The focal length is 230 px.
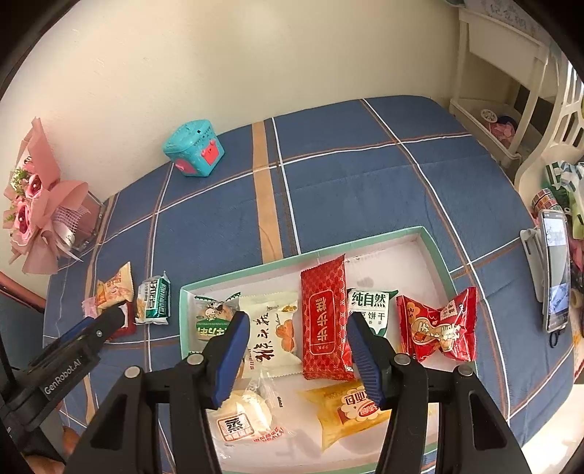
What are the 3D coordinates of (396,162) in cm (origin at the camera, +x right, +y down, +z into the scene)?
(15.1, -14.2, 29.0)

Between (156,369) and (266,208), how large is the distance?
27.5 cm

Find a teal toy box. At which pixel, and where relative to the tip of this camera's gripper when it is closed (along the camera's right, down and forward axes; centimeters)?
(193, 148), offset (-16.5, -21.2, 17.5)

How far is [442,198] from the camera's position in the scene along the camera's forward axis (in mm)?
252

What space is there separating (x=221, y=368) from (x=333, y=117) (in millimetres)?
436

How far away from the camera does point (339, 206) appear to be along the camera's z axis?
27.7cm

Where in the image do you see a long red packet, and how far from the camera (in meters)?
(323, 321), 0.199 meters

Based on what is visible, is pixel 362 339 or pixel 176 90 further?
pixel 176 90

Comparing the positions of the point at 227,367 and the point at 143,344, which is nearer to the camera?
the point at 227,367

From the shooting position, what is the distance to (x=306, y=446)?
6.65 inches

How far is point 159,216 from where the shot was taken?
34.3cm

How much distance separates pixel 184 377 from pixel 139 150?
0.53m

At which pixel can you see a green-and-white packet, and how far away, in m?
(155,301), 0.247 m

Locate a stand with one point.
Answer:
(533,262)

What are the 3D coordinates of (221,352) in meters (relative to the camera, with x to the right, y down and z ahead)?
(-0.028, 0.036, 0.076)

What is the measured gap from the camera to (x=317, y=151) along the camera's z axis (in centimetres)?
32.6

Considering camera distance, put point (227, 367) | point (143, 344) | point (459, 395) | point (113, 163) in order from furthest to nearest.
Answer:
point (113, 163) > point (143, 344) > point (227, 367) > point (459, 395)

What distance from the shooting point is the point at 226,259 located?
279 mm

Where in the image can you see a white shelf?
(528,115)

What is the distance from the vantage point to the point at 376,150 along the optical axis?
307mm

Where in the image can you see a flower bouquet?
(40, 215)

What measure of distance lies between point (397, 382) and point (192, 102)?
497 millimetres

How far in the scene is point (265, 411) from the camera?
0.17 meters
